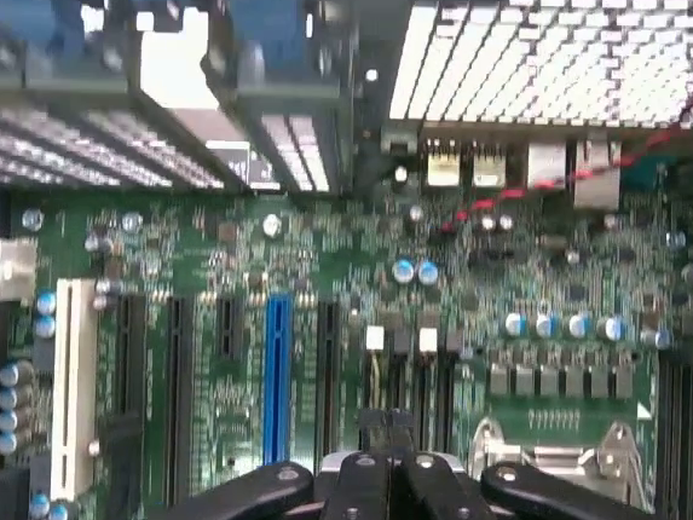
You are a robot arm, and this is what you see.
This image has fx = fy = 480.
If I'm looking through this camera, how far away is the motherboard at 336,273?

20 cm

The spot at pixel 683,466 — depth?

19 cm

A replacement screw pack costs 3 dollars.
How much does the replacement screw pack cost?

The replacement screw pack costs 3 dollars.

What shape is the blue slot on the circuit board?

It is a long, narrow rectangle.

Is the spot at pixel 406,426 less than 10 cm out from the lens? True or false?

false

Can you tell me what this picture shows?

It shows the inside of a computer, with a green circuit board full of slots and small components, metal parts along the top, and a black gripper at the bottom edge.

